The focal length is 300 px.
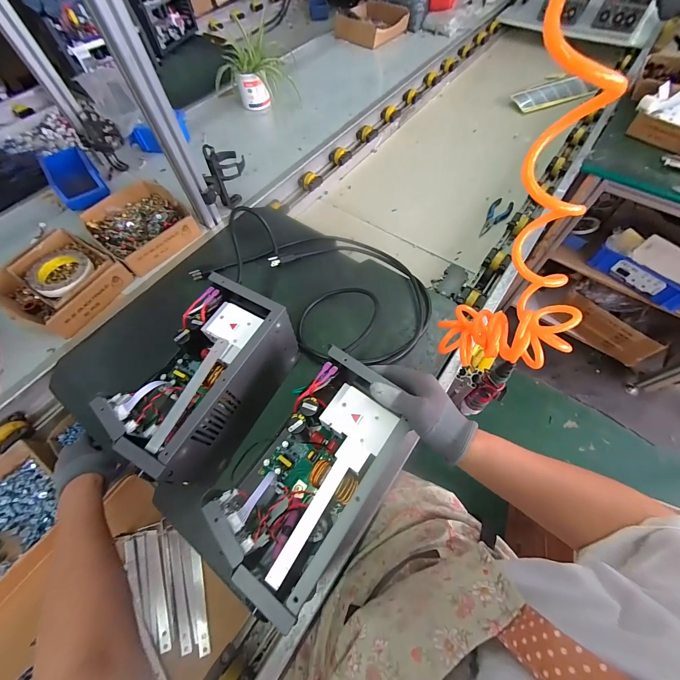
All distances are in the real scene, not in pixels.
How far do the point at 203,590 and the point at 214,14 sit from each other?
7.417ft

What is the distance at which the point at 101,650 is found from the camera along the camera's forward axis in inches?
10.62

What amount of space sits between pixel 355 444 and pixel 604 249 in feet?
3.877

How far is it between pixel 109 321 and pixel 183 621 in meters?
0.531

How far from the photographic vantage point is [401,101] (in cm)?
105.1

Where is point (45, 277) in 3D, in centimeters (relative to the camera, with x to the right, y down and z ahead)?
(-59.1, -12.5, 60.2)

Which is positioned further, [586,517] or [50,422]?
[50,422]

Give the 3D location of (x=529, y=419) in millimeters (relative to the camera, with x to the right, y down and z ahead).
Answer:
(775, 325, 1227)

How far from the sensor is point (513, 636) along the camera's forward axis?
0.184 m

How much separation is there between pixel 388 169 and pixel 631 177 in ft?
2.090

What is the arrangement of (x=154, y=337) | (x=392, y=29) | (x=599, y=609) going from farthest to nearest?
(x=392, y=29) → (x=154, y=337) → (x=599, y=609)

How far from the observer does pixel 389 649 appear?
0.724 feet

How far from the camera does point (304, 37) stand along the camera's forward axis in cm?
149.6

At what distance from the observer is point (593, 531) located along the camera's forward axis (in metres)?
0.310

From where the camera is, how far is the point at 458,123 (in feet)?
3.451

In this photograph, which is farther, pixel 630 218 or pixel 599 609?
pixel 630 218

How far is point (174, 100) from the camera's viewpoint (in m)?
1.310

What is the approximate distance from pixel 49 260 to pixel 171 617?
69.1cm

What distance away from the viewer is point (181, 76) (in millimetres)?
1301

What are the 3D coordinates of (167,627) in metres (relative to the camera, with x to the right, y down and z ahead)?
(-0.254, 0.423, 0.441)

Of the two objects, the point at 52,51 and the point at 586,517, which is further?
the point at 52,51

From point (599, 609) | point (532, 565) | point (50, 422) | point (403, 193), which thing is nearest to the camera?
point (599, 609)

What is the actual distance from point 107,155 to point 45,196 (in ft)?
0.638
